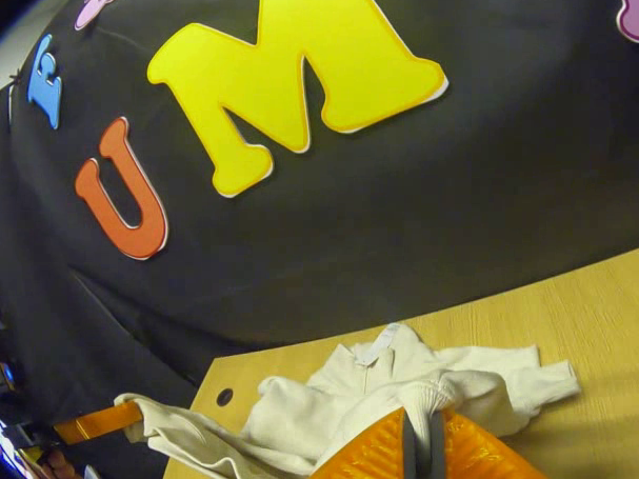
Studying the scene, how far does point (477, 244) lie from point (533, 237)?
0.271 ft

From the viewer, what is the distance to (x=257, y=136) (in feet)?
1.433

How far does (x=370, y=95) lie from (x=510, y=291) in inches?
15.61

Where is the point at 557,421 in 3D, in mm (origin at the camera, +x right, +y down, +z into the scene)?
(246, 233, 251)

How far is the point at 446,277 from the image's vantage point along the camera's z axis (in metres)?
0.487

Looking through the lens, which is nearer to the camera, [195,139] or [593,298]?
[593,298]

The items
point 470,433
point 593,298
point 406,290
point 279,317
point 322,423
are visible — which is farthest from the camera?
point 279,317

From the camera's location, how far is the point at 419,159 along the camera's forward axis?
385mm

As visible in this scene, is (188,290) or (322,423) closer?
(322,423)

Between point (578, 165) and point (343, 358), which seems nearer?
point (578, 165)

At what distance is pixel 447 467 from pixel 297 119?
16.44 inches

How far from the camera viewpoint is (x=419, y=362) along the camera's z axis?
0.461 metres

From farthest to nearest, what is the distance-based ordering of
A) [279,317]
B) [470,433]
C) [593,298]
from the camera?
[279,317] > [593,298] > [470,433]

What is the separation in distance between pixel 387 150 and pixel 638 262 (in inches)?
16.88

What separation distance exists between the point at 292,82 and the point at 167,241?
0.426 meters

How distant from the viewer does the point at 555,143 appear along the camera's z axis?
0.311 meters

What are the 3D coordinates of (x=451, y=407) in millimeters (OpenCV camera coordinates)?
(51, 82, 119)

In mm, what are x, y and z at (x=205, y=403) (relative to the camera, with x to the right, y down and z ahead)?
(-313, 434, 714)

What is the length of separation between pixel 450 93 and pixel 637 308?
0.404m

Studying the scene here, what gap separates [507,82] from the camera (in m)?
0.291

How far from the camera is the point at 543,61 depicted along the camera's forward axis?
0.260 meters

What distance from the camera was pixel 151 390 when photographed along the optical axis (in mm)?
888

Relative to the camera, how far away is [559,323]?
1.185 ft
